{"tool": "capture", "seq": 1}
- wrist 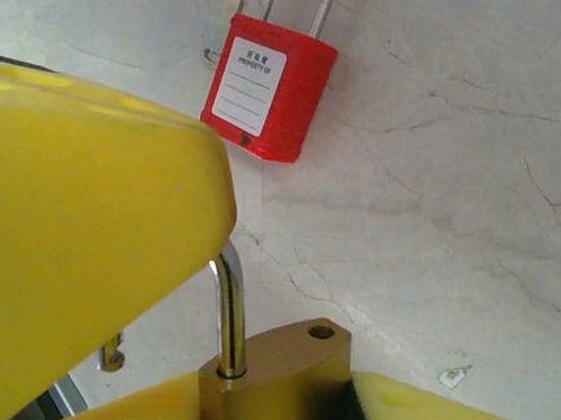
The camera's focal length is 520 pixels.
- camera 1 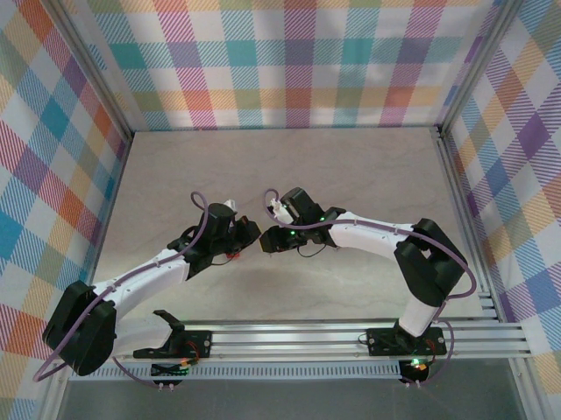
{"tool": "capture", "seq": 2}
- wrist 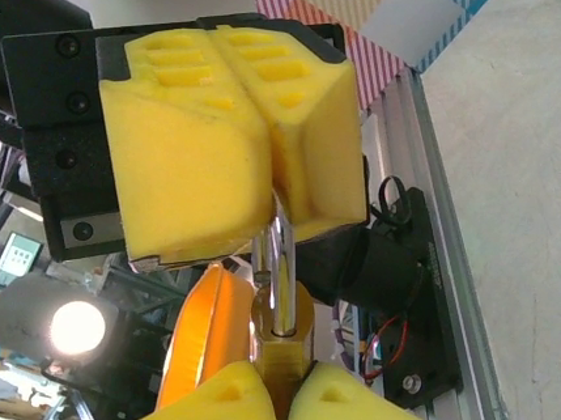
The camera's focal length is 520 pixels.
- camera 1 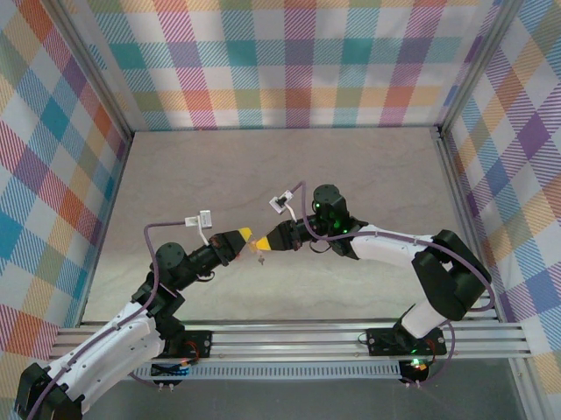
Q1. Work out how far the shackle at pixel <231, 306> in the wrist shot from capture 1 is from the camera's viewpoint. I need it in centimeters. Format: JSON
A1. {"result_cm": 7.3}

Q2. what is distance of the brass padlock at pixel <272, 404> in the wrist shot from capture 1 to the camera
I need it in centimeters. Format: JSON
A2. {"result_cm": 7.9}

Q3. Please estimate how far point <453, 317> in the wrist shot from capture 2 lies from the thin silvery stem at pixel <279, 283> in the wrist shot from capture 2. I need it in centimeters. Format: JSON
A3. {"result_cm": 32.6}

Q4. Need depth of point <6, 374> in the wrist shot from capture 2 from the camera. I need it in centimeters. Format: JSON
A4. {"result_cm": 275.1}

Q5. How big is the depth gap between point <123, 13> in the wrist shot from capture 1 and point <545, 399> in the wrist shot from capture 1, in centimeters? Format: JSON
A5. {"result_cm": 12.1}

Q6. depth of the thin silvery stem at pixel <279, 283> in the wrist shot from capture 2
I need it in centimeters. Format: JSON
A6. {"result_cm": 8.3}

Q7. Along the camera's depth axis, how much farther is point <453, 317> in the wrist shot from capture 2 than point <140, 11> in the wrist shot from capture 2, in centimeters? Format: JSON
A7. {"result_cm": 23.2}

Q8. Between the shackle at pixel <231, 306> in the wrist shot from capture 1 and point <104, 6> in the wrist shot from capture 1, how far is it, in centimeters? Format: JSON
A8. {"result_cm": 25.5}

